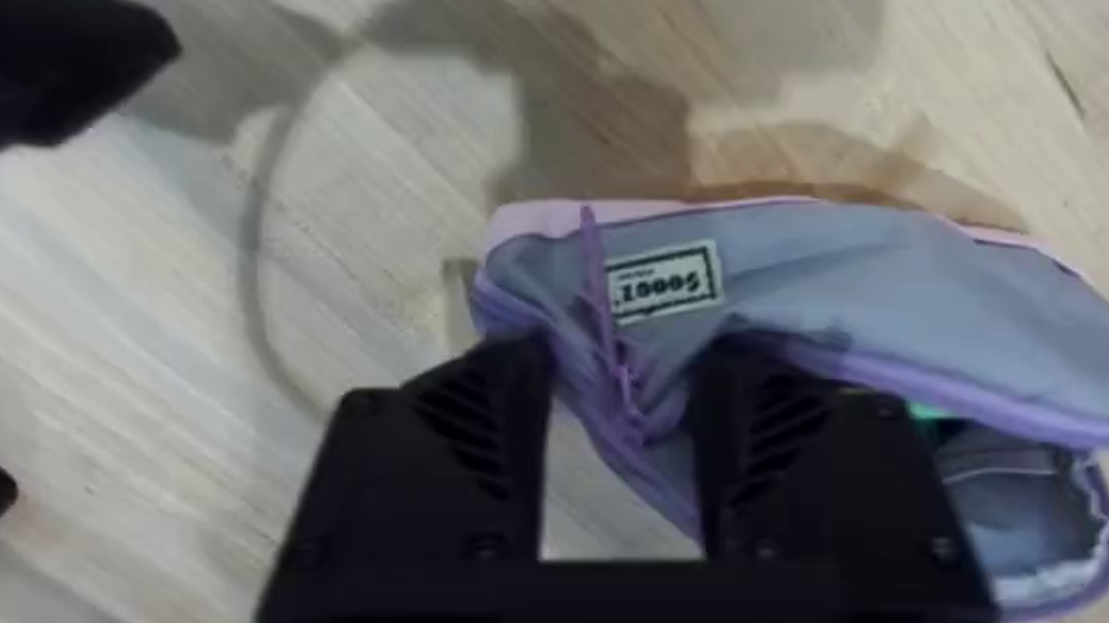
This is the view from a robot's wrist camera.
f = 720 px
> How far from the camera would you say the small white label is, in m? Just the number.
0.21
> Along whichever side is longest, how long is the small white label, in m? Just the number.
0.03
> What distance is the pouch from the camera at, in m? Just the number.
0.20
